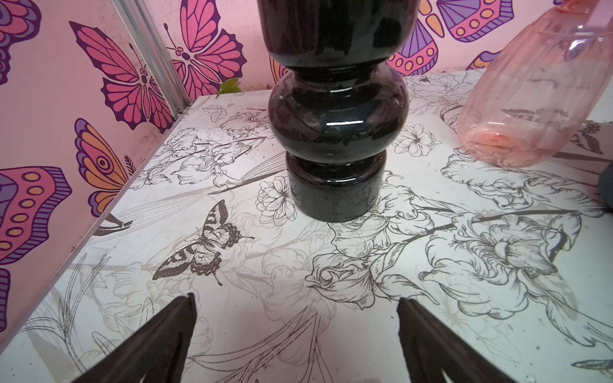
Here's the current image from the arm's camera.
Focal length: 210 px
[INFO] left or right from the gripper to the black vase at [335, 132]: right
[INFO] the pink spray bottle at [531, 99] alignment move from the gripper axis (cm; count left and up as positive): (-20, 7)
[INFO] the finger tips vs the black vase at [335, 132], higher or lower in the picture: lower
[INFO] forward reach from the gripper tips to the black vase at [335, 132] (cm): 8
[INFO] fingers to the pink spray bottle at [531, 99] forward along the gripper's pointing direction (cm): 13
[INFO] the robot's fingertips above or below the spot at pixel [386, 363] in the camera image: above
